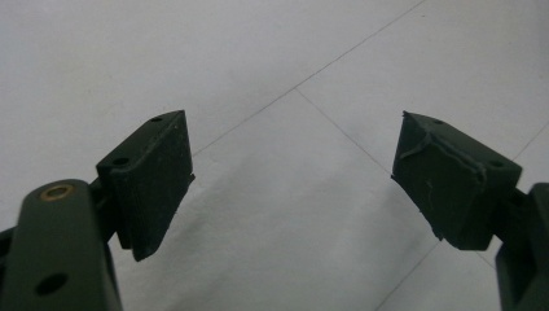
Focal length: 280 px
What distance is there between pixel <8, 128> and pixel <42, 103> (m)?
0.019 m
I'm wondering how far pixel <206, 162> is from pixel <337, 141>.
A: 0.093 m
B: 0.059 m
B: 0.059 m
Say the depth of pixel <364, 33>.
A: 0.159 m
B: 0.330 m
A: 0.159 m
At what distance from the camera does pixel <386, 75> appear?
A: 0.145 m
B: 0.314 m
A: 0.145 m
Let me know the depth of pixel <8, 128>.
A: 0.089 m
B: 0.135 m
B: 0.135 m
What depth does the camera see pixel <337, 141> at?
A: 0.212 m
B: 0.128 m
B: 0.128 m
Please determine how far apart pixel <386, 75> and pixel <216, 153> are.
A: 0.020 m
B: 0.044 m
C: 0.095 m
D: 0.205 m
C: 0.095 m
